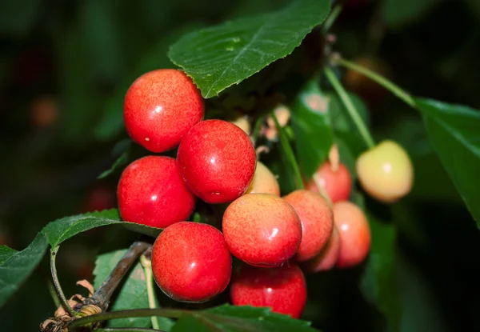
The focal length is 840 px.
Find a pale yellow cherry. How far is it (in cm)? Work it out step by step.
Pixel: (386, 172)
Opposite edges: (377, 145), (395, 201)
Size in the image = √((395 - 377)² + (201 - 145)²) = 59 px
True size ≈ 1.9 cm
Depth = focal length × true size / size in the image = 840 × 1.9 / 59 = 27.1 cm
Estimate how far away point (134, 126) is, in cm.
21.9
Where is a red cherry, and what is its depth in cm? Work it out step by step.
Pixel: (217, 161)
Opposite edges: (203, 121), (230, 201)
Size in the image = √((230 - 203)² + (201 - 121)²) = 84 px
True size ≈ 2.1 cm
Depth = focal length × true size / size in the image = 840 × 2.1 / 84 = 21.0 cm
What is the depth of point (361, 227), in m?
0.249
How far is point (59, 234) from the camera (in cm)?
21.2
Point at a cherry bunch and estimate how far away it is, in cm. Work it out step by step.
Pixel: (250, 203)
Opposite edges: (127, 131), (362, 258)
Size in the image = √((362 - 127)² + (258 - 131)²) = 267 px
True size ≈ 6.8 cm
Depth = focal length × true size / size in the image = 840 × 6.8 / 267 = 21.4 cm
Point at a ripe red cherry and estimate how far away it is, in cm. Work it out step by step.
Pixel: (162, 109)
Opposite edges: (137, 142), (186, 74)
Size in the image = √((186 - 137)² + (142 - 74)²) = 84 px
True size ≈ 2.2 cm
Depth = focal length × true size / size in the image = 840 × 2.2 / 84 = 22.0 cm
